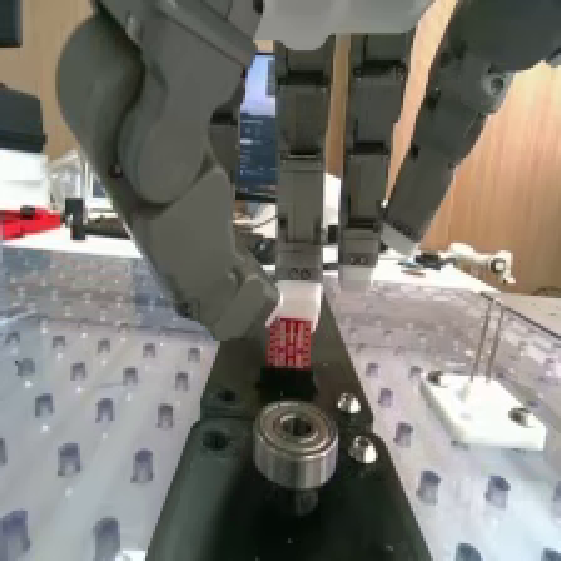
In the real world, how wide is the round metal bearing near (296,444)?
0.02 m
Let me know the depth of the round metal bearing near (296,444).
0.09 m
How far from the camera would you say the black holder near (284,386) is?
0.15 m
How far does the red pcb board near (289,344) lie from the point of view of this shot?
0.15 m
